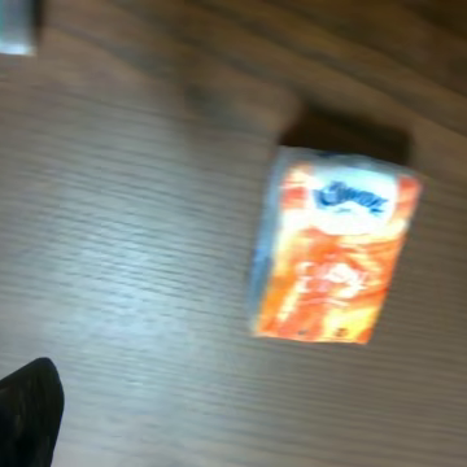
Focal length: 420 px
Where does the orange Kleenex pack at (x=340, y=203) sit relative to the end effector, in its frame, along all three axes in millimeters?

Right 27 mm, up 18 mm and forward 70 mm.

